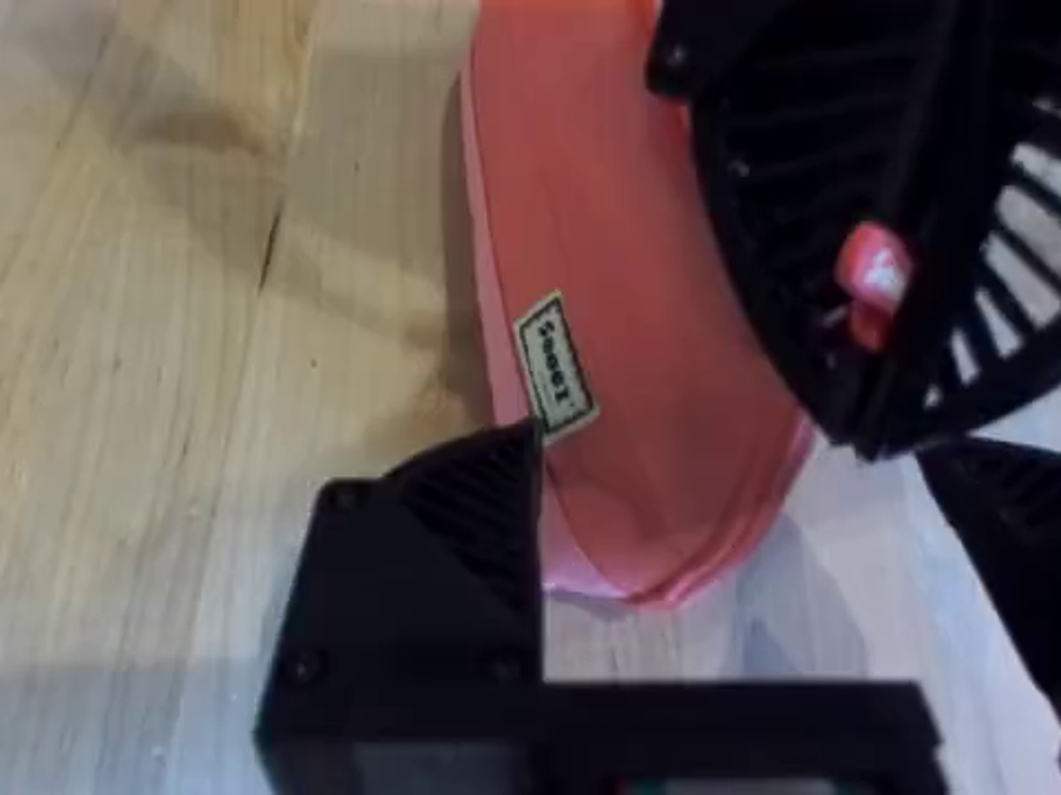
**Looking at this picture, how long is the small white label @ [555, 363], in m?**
0.04m

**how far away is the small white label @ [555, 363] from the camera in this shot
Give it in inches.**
8in

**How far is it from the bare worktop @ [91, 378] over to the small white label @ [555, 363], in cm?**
13cm

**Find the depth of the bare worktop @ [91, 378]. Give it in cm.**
23cm

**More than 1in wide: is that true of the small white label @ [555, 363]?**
No

